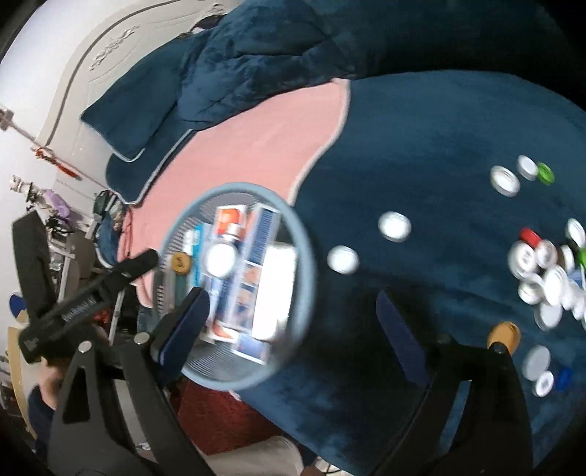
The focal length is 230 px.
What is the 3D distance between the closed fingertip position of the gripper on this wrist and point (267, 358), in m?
0.11

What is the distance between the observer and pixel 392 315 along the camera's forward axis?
8.9cm

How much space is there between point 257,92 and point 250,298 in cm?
50.4

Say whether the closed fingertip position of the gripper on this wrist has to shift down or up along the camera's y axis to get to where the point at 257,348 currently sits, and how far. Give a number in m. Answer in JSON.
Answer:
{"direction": "down", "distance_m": 0.079}

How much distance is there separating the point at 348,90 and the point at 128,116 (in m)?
0.72

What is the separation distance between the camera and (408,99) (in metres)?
0.30

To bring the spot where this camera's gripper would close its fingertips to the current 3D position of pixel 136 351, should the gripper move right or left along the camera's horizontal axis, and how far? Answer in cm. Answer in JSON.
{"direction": "left", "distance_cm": 5.9}

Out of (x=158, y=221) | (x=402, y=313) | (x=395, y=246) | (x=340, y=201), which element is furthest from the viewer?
(x=158, y=221)

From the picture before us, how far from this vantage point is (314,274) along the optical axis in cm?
20.0

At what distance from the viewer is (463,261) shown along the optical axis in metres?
0.18

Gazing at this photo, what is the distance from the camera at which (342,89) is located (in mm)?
381

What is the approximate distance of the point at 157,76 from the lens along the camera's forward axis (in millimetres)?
555

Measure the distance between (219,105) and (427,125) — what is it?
1.700 feet

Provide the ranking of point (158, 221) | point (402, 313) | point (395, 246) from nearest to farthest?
1. point (402, 313)
2. point (395, 246)
3. point (158, 221)

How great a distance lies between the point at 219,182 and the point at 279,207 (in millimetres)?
250

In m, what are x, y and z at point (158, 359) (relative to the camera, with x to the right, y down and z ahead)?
(-0.047, 0.045, 0.061)

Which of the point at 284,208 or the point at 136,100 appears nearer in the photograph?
the point at 284,208

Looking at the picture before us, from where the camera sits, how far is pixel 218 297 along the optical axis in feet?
0.67

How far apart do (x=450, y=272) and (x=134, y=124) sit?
0.90 meters

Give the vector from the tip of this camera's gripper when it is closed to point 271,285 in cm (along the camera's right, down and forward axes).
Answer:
(-1.8, 0.9, 6.7)

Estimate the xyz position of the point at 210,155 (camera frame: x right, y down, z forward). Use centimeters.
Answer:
(-19.4, -19.0, 49.8)

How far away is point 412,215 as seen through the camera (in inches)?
9.13

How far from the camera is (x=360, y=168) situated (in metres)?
0.29

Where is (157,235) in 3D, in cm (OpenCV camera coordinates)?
(-31.1, 0.5, 46.2)

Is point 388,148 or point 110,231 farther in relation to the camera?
point 110,231

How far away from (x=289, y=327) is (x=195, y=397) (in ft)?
3.40

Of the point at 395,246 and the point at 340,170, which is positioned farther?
the point at 340,170
